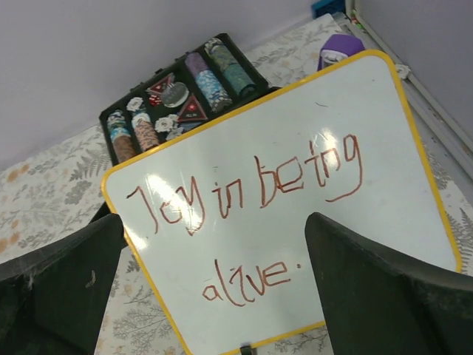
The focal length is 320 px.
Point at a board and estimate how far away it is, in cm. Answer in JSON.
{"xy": [215, 197], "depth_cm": 36.8}
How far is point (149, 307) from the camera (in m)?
0.51
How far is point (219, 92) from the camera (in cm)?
58.9
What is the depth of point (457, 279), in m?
0.07
